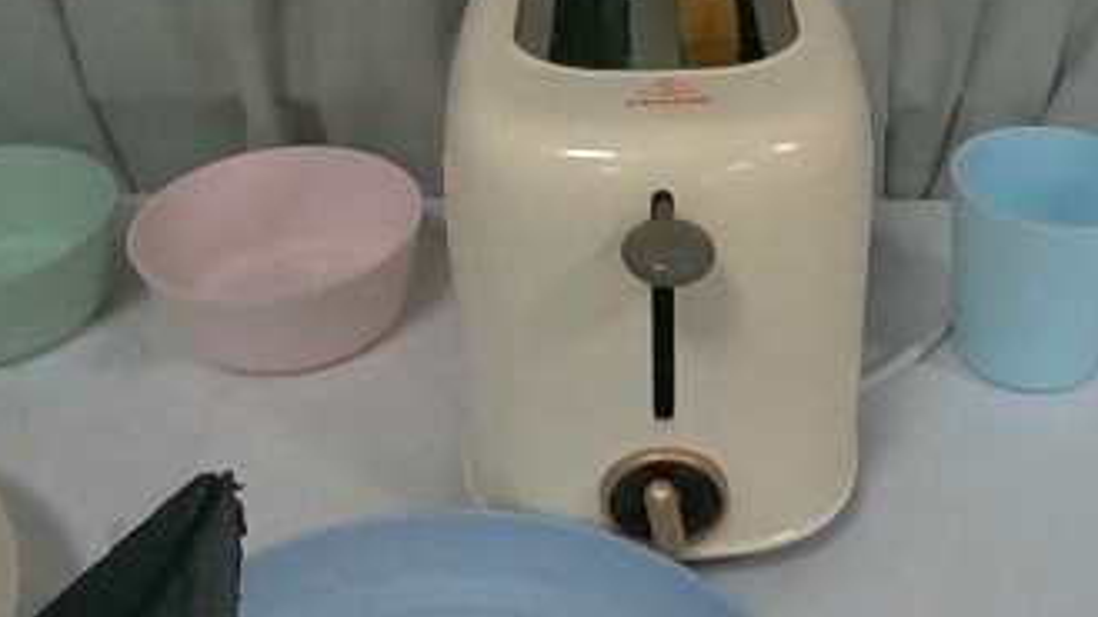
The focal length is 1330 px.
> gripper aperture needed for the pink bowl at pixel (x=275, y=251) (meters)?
0.114 meters.
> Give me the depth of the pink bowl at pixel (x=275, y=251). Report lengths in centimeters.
59.0 centimeters.
